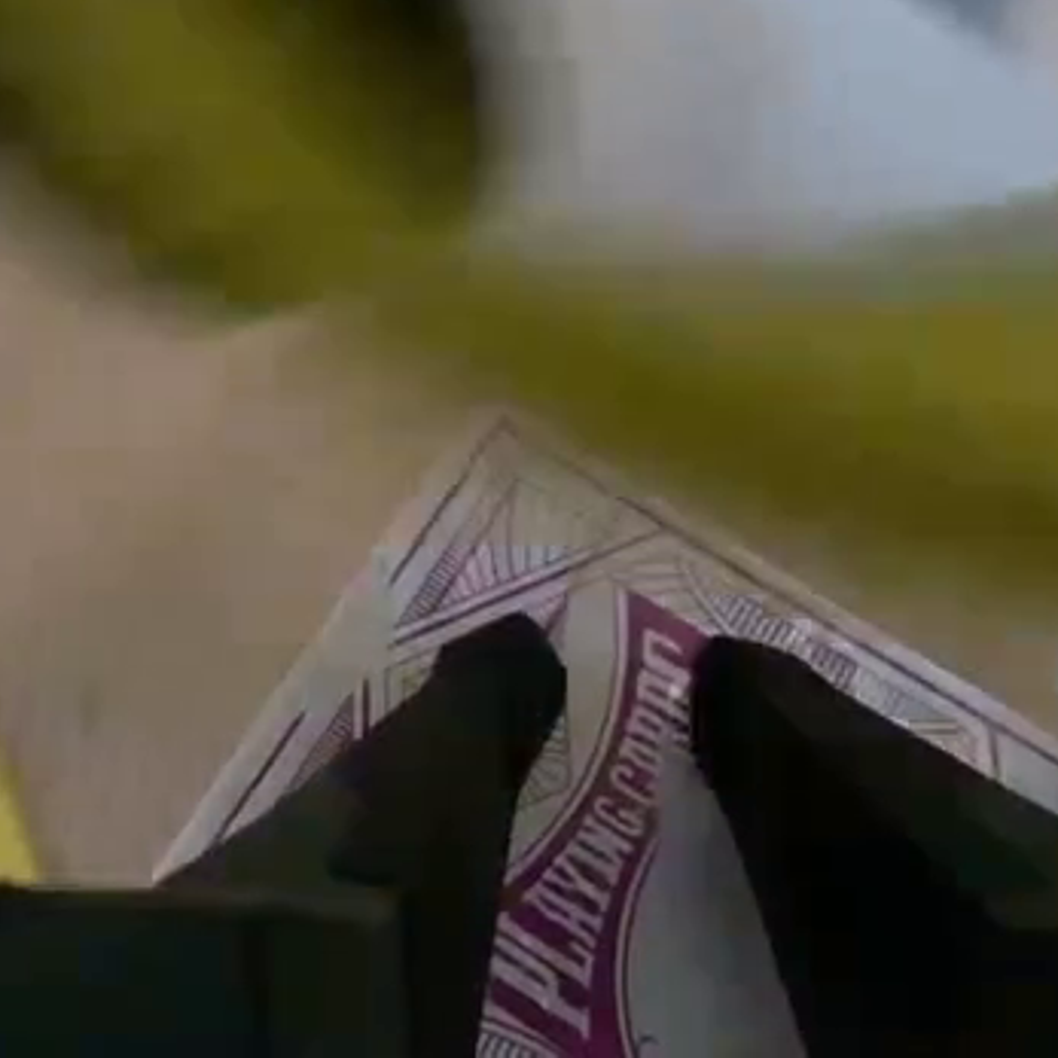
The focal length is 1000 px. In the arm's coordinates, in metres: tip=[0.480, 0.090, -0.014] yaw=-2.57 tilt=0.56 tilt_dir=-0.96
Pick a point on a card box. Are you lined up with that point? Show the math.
Card box: pixel (596, 614)
Spot straight below the gripper: (615, 682)
Gap right in the picture ≈ -0.002 m
Gap up in the picture ≈ 0.007 m
Picture right, in the arm's axes = (cos(yaw), sin(yaw)) = (cos(-2.57), sin(-2.57)) = (-0.841, -0.541)
Picture up, in the arm's axes = (-sin(yaw), cos(yaw)) = (0.541, -0.841)
Move = gap right × picture right + gap up × picture up = -0.002 × (-0.841, -0.541) + 0.007 × (0.541, -0.841) = (0.005, -0.005) m
Target = tip + move = (0.480, 0.090) + (0.005, -0.005) = (0.485, 0.085) m
Length of the move = √(0.005² + (-0.005)²) = 0.007 m
Lined up (within 0.02 m)? 0.007 < 0.02, so yes
